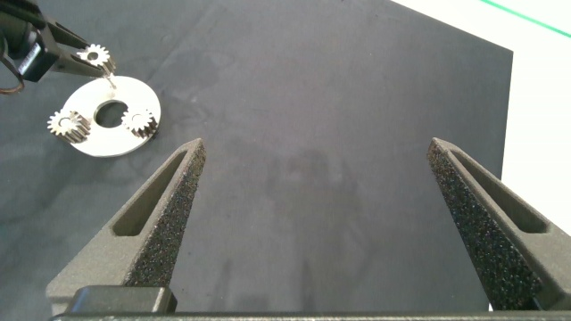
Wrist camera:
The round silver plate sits four hundred twenty-two millimetres from the camera.
